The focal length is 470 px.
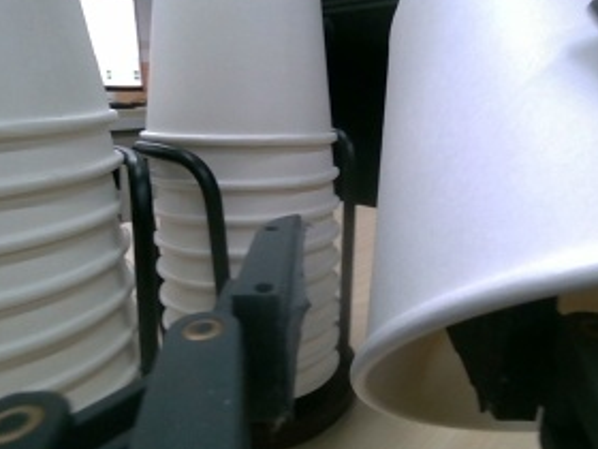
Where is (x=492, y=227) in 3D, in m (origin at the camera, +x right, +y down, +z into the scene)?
(0.025, 0.000, 0.059)

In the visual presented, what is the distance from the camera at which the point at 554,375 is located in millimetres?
75

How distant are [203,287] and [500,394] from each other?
135 millimetres

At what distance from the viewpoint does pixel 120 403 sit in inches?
2.76

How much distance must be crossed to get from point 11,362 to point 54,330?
1.3cm

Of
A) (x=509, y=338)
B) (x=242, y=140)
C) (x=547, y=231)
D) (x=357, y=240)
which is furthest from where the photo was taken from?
(x=357, y=240)

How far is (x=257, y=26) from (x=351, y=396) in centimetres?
17.2

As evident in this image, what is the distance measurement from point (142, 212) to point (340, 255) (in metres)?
0.109

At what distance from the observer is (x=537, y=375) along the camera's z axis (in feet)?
0.249

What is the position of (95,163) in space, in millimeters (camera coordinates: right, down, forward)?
(-60, -18, 141)

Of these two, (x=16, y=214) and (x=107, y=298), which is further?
(x=107, y=298)

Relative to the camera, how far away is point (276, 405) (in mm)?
80

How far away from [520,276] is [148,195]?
4.94 inches

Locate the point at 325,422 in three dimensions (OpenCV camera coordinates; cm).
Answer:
(1.2, 9.0, 20.9)

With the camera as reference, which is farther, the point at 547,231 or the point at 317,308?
the point at 317,308

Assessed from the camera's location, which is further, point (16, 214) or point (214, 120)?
point (214, 120)

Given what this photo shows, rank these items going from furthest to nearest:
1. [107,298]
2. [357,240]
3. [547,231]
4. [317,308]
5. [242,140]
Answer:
[357,240] > [317,308] > [242,140] > [107,298] > [547,231]

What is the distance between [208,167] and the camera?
0.172 m

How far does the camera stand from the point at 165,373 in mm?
66

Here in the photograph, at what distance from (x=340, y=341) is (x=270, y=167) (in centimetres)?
10.2

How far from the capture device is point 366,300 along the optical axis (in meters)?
0.347

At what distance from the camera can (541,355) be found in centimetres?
7.5

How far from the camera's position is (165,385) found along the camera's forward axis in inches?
2.49
